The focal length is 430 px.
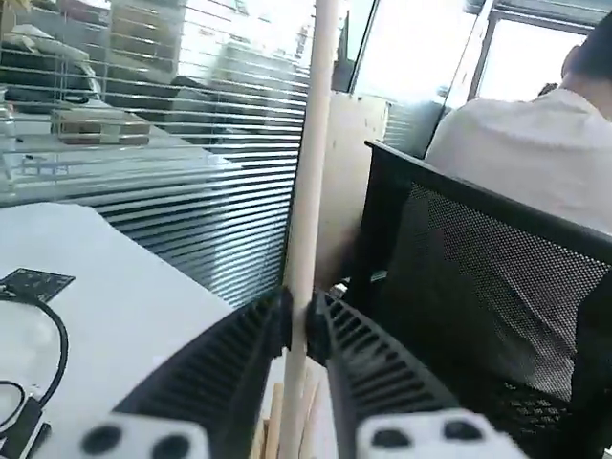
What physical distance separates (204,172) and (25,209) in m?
0.42

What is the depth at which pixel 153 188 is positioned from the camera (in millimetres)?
880

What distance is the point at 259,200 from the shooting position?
3.807 ft

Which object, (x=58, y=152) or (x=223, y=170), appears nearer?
(x=58, y=152)

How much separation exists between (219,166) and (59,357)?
2.244 feet

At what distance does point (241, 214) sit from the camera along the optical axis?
3.673 feet

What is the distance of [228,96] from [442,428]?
98.2 cm

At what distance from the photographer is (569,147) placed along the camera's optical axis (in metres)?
0.66

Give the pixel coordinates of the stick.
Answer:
(312, 143)

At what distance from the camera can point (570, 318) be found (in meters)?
0.60

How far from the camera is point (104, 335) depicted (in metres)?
0.42

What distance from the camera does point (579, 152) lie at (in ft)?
2.14

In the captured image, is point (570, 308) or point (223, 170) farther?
point (223, 170)

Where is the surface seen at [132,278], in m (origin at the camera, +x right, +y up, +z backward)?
(-0.219, -0.059, -0.519)

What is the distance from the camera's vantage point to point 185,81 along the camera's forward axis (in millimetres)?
872

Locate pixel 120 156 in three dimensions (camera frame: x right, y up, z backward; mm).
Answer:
(-363, 137, -806)

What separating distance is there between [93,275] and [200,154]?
49.8 centimetres
